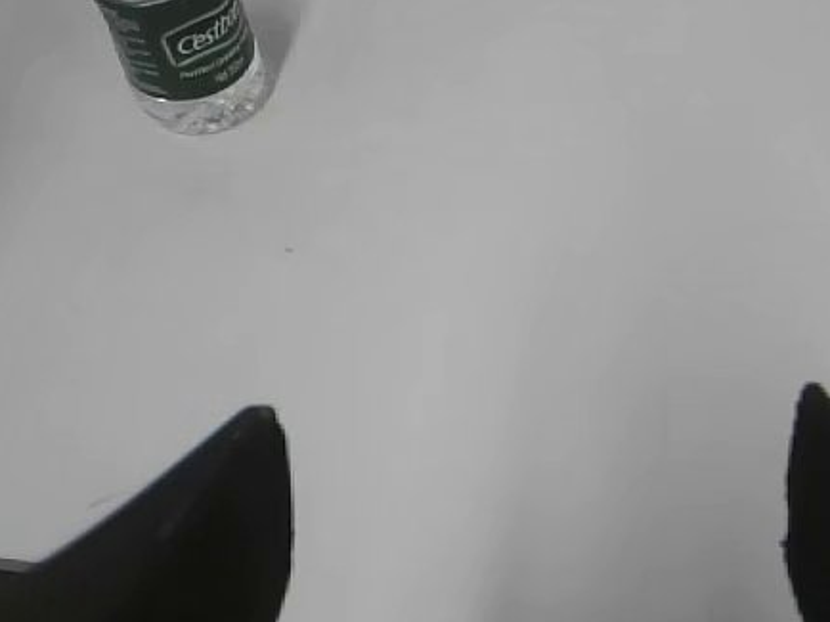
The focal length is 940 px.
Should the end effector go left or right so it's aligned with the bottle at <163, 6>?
Easy: left.
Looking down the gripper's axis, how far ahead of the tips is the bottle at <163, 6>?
28.0 centimeters in the pointing direction.
